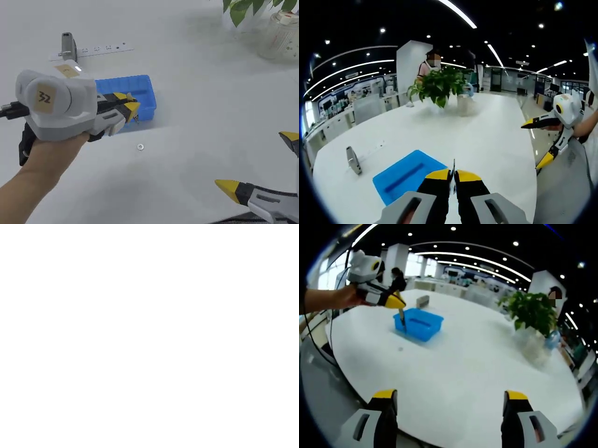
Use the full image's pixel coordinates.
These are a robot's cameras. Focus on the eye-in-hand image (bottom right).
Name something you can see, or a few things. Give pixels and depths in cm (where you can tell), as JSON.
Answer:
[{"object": "washer", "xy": [400, 349], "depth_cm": 27.1}, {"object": "container", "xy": [418, 323]}]

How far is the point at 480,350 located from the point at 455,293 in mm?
2663

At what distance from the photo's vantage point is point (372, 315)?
1.305ft

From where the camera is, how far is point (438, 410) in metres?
0.16

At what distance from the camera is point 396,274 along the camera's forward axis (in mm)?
1393

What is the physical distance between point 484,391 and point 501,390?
0.06 m

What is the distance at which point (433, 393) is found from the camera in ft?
0.63

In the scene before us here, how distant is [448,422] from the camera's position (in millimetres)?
145

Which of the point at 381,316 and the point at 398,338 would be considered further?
the point at 381,316

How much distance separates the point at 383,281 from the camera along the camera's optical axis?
7.847 ft

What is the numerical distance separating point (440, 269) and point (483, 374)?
6.44m

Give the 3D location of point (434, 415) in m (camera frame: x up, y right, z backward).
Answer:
(-0.142, -0.031, -0.152)

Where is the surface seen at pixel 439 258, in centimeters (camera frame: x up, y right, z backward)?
(509.4, -65.1, -431.7)

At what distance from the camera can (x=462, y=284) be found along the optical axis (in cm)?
462.7

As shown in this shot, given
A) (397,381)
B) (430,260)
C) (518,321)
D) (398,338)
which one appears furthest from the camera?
(430,260)

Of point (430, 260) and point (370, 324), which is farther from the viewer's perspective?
point (430, 260)

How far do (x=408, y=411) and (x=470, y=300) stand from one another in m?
1.75

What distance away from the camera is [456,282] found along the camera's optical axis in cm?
468.8
